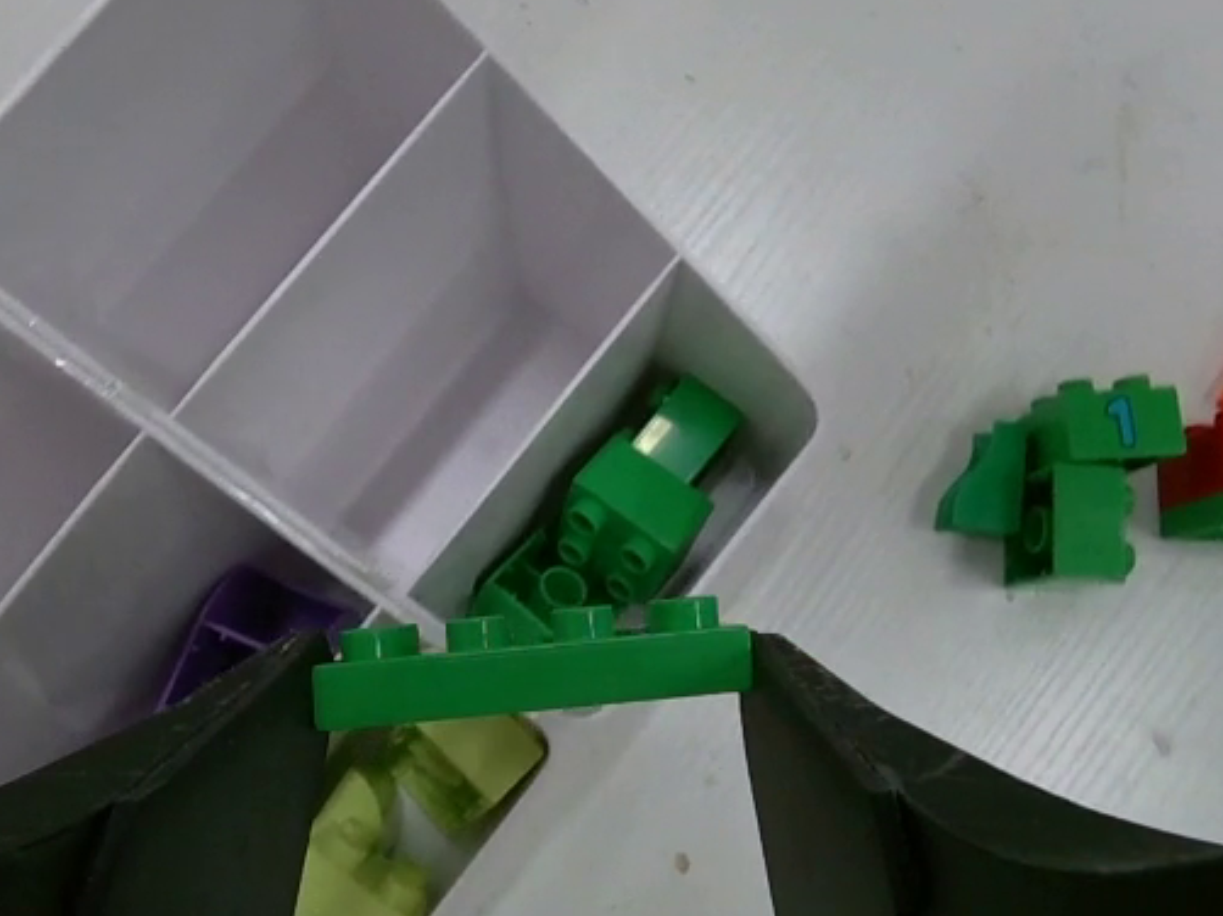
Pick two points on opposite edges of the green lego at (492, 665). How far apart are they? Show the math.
Actual size ≈ 6.1 cm
Edge pixels: (314, 683), (748, 640)
Size in pixels = √((748 - 314)² + (683 - 640)²) = 436 px
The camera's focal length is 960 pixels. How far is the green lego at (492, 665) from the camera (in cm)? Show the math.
Depth = focal length · actual size / size in pixels = 960 · 6.1 / 436 = 13.4 cm
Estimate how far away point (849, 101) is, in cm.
29.9
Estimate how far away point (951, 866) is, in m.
0.067
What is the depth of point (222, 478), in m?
0.176
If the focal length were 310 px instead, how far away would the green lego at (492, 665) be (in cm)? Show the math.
Depth = focal length · actual size / size in pixels = 310 · 6.1 / 436 = 4.3 cm
